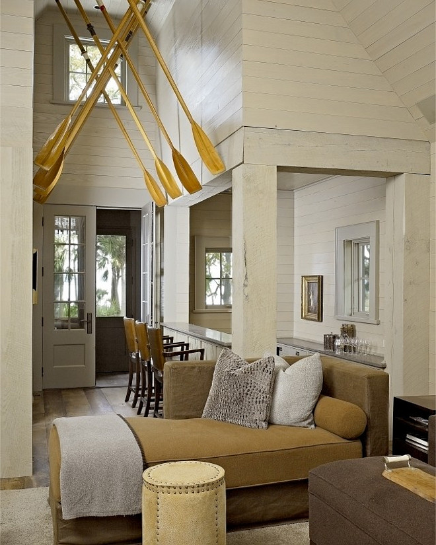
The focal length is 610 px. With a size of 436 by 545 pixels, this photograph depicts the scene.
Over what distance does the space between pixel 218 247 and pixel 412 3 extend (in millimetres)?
4693

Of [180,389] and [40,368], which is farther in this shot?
[40,368]

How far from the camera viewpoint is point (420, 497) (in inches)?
90.1

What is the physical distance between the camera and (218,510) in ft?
8.42

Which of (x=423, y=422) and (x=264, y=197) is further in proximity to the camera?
(x=264, y=197)

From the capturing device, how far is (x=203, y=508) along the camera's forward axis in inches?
98.6

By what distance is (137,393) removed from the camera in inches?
239

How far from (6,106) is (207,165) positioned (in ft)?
5.11

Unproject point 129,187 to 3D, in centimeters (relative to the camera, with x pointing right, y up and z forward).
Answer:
(-105, 101, 719)

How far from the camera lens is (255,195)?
4379mm

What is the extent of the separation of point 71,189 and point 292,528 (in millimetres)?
4997

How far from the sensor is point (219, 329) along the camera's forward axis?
812cm

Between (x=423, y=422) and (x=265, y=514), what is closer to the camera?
(x=265, y=514)

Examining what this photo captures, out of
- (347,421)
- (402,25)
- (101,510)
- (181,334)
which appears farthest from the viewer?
(181,334)

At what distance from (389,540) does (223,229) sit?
6264 millimetres

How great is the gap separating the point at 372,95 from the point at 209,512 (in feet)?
10.9

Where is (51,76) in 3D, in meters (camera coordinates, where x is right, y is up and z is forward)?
(-1.92, 2.25, 6.97)

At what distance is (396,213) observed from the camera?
4.71 m

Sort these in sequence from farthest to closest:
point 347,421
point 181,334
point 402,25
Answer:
point 181,334 → point 402,25 → point 347,421

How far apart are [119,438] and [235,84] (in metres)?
2.70

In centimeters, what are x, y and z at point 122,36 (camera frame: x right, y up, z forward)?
(-89, 219, 562)

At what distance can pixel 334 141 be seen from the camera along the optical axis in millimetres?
4504

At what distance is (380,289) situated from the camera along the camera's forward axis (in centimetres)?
553
